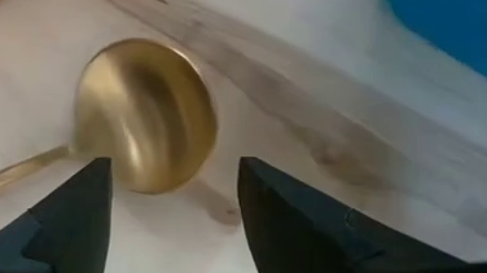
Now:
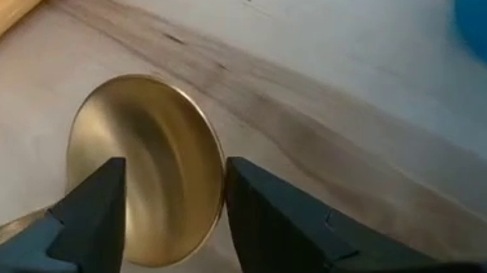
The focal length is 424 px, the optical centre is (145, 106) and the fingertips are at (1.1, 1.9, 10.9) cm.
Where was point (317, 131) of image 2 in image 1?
[278, 81]
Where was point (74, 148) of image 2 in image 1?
[83, 95]
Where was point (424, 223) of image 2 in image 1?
[351, 148]
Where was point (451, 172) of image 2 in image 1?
[376, 113]
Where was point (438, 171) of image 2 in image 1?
[367, 112]
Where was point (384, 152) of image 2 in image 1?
[326, 96]
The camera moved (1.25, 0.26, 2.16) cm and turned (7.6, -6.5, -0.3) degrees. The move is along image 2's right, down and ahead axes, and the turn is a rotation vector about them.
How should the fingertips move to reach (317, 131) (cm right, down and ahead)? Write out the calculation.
In image 1: (278, 81)
Lens distortion: small, but the point shifts too little to triangulate reliably
Depth by eye ≈ 11.0 cm
Right of the camera = (x - centre x) × depth / focal length = (317 - 145) × 11.0 / 424 = 4.5 cm
Down from the camera = (y - centre y) × depth / focal length = (131 - 106) × 11.0 / 424 = 0.6 cm
Offset = (right, down, depth) - fingertips = (4.5, 0.6, 11.0) - (1.1, 1.9, 10.9) = (3.4, -1.3, 0.1) cm
Between the fingers? maybe
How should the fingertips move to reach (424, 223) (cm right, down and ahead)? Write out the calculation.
In image 1: (351, 148)
Lens distortion: small
Corrected for the turn = (351, 148) rotated by (-7.6, 6.5, 0.3) degrees = (420, 212)
Parallax in y = 212 - 223 = -11 px
Pixels from centre = 212 - 106 = 106 px
Depth = (focal length × move down - pixels from centre × move ahead) / parallax = (424 × 0.26 - 106 × 2.16) / (-11) = (110.24 - 228.96) / (-11) = -118.72 / (-11) = 10.8 cm
Right of the camera = (x - centre x) × depth / focal length = (424 - 145) × 10.8 / 424 = 7.1 cm
Down from the camera = (y - centre y) × depth / focal length = (223 - 106) × 10.8 / 424 = 3.0 cm
Offset = (right, down, depth) - fingertips = (7.1, 3.0, 10.8) - (1.1, 1.9, 10.9) = (6.0, 1.1, -0.1) cm
Between the fingers? no
